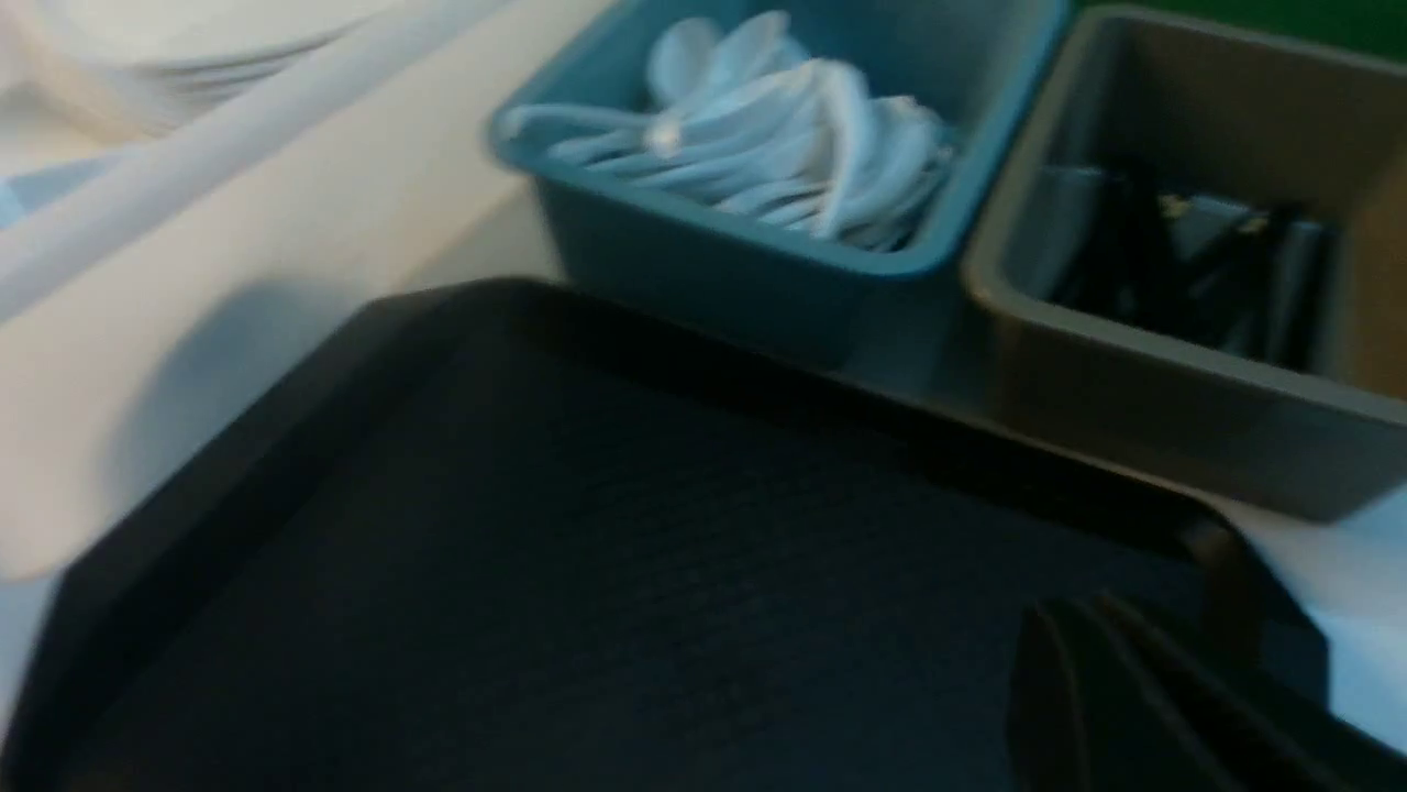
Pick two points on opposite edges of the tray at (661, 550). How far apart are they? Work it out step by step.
Real span ≈ 44.5 cm
Edges: (108, 535), (1192, 535)
Span in the image = 1192 - 108 = 1084 px
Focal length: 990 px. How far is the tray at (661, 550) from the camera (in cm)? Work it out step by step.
Depth = focal length × real span / span in the image = 990 × 44.5 / 1084 = 40.6 cm
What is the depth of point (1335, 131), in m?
0.60
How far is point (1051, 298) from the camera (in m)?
0.54
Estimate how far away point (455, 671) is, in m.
0.38
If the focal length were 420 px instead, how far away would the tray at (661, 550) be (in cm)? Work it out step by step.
Depth = focal length × real span / span in the image = 420 × 44.5 / 1084 = 17.2 cm
